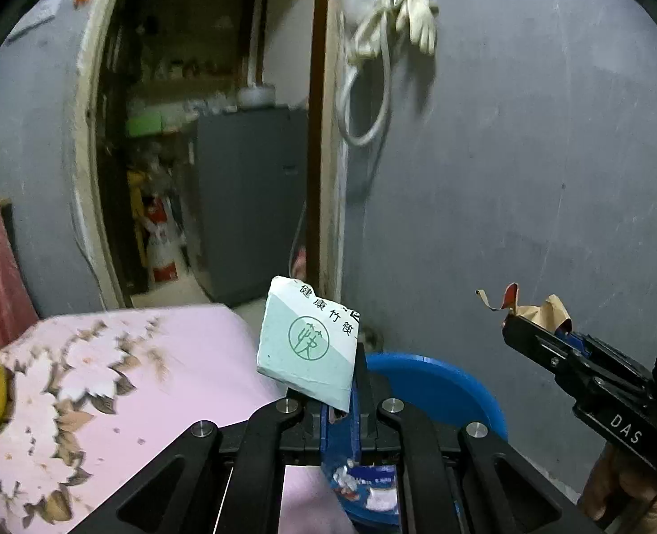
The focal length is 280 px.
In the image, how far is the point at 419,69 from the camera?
0.582 meters

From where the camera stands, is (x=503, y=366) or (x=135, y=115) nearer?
(x=503, y=366)

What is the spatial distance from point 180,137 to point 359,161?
0.878 meters

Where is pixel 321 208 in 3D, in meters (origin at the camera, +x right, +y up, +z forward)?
(-0.024, 0.190, 0.879)

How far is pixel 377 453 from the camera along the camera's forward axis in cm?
5.9

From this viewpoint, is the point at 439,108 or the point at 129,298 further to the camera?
the point at 129,298

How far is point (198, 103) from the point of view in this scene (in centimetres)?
149.7

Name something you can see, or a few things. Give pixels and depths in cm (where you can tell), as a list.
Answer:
- pink flowered table [133,374]: 20.6 cm
- blue bin [441,396]: 36.6 cm
- grey wall [513,181]: 48.4 cm
- pale green paper wrapper [305,338]
- brown scrap [544,313]: 12.8 cm

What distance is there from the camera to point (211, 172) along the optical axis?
90.9 cm

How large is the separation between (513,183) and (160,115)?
180.4 cm

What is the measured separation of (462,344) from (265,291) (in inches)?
35.47

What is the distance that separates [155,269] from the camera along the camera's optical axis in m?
1.349

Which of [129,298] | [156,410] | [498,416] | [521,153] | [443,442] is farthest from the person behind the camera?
[129,298]

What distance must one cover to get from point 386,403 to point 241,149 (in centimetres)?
106.3

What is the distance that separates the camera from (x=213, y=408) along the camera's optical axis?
0.195 metres

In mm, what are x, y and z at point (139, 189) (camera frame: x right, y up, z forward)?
(-1023, 433, 1194)

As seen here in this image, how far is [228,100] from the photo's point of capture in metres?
1.584

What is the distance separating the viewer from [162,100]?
4.343 feet
